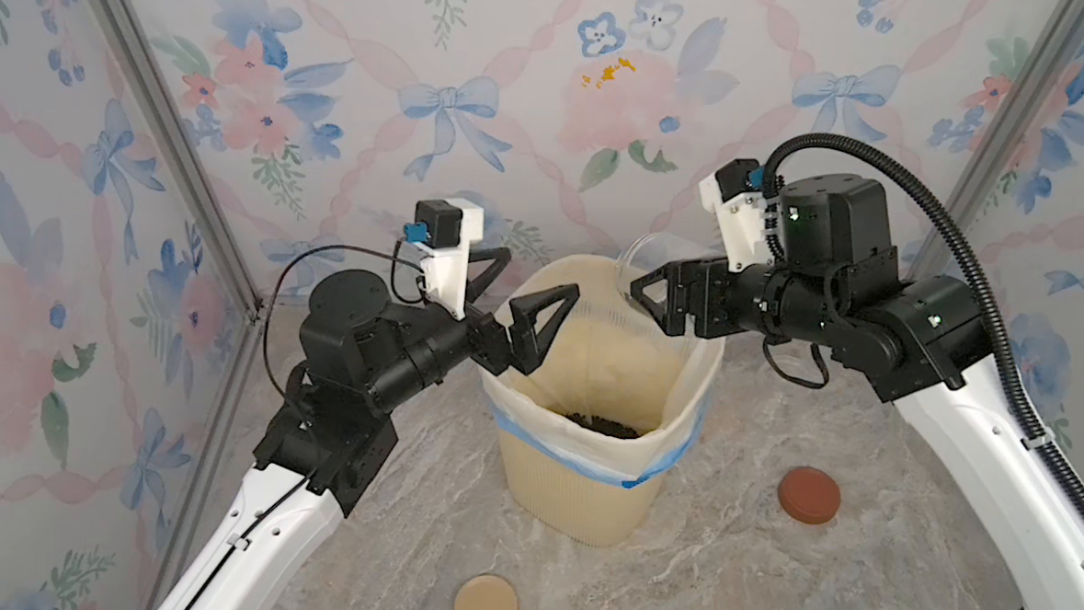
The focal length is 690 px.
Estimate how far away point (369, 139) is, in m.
1.024
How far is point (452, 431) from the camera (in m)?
1.062
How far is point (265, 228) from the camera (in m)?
1.145
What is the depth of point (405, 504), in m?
0.984
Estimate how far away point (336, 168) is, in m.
1.062
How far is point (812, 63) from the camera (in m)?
0.941
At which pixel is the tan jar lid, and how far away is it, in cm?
(487, 609), 87.3 cm
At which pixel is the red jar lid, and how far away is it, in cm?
(812, 496), 97.8 cm
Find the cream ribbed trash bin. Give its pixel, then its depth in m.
(587, 510), 0.970 m
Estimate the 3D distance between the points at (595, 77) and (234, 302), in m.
0.735
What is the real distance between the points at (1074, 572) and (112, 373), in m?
0.997
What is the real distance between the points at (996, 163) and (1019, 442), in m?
0.771
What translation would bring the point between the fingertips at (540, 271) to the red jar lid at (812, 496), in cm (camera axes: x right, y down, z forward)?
38.8, 26.9, 34.1
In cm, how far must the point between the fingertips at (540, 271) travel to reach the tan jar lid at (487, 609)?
46.4
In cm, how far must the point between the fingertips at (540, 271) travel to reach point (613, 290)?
10.2
